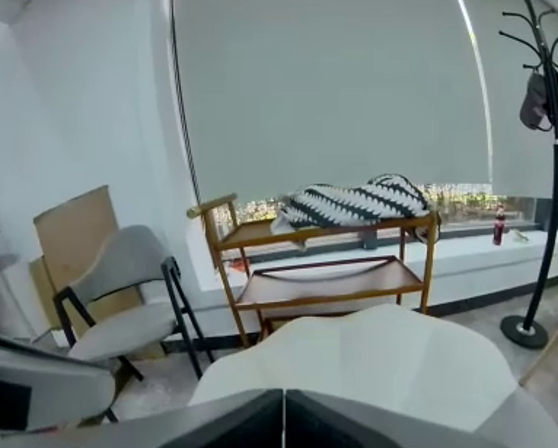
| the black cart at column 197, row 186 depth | Black cart not visible. |
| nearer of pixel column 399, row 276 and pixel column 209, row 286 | Pixel column 399, row 276. |
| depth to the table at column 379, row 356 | 0.461 m. |
